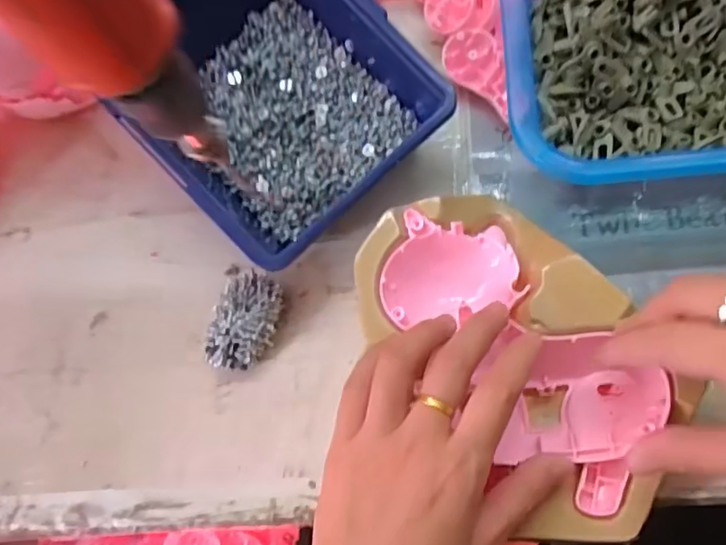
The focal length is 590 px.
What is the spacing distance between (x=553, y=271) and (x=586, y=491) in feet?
0.37

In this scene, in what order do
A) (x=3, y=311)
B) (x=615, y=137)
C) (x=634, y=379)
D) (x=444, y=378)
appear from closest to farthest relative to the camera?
(x=444, y=378), (x=634, y=379), (x=615, y=137), (x=3, y=311)

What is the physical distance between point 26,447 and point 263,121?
9.55 inches

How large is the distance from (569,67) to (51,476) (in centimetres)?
38.4

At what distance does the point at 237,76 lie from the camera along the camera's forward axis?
1.292 ft

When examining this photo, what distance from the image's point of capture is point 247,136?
0.39 m

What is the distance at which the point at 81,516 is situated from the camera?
359mm

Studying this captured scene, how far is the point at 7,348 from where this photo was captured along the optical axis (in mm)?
401

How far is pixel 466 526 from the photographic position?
0.24 m

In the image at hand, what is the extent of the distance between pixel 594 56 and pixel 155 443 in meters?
0.34

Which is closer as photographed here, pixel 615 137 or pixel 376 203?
pixel 615 137

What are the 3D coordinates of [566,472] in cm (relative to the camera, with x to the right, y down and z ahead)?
(9.8, 9.6, 26.5)

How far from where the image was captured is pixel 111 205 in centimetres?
41.3

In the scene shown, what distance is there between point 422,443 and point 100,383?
23.3 centimetres

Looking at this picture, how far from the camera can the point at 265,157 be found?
38.8cm

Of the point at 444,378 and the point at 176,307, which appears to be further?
the point at 176,307

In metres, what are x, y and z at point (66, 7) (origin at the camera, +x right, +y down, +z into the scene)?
(-0.063, -0.057, 0.148)

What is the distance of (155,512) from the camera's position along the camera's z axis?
35.4 centimetres

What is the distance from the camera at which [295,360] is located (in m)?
0.36

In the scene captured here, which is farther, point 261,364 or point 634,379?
point 261,364

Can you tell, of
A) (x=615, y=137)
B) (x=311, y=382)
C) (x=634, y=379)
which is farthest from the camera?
(x=311, y=382)

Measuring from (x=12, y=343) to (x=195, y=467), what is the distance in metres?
0.14

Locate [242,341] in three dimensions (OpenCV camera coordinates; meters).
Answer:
(-0.066, 0.041, 0.354)
